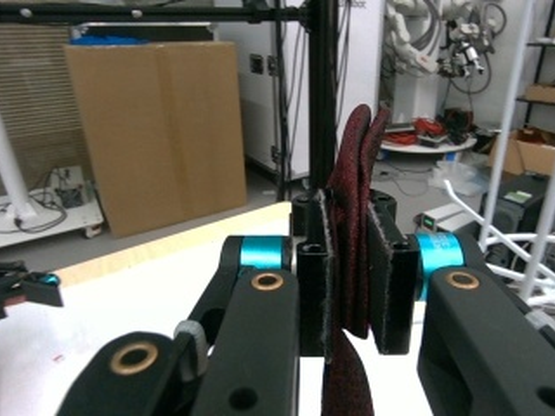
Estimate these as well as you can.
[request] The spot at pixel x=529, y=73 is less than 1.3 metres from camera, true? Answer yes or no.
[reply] no
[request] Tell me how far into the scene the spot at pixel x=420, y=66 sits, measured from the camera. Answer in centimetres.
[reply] 271 centimetres
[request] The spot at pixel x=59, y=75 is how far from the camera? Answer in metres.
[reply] 2.30 metres
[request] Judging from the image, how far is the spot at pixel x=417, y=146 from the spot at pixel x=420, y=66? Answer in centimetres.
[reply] 59 centimetres
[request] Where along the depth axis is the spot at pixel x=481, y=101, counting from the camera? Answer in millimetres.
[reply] 3165 millimetres
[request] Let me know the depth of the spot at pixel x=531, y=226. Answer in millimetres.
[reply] 1385 millimetres
